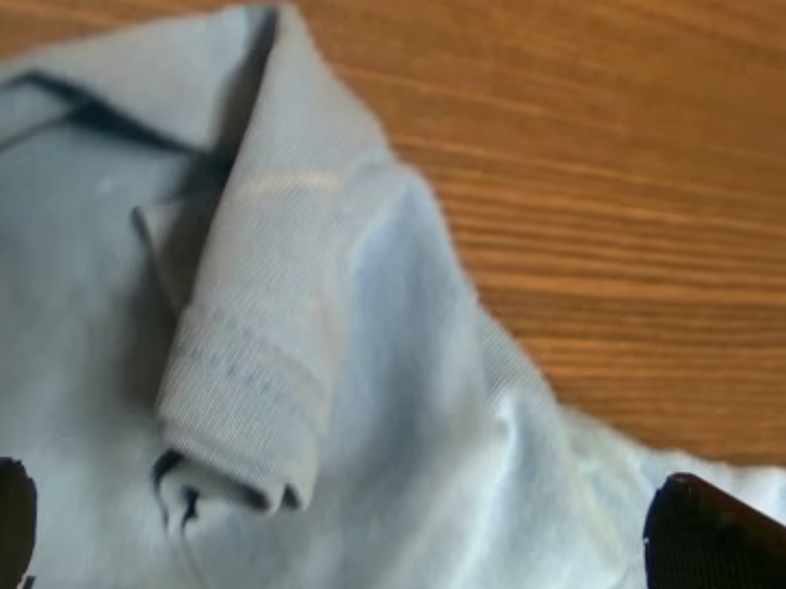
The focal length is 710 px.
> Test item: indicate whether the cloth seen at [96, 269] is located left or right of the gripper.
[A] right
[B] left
[B]
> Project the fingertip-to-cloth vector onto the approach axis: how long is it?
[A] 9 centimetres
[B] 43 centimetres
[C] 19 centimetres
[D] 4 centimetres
[D]
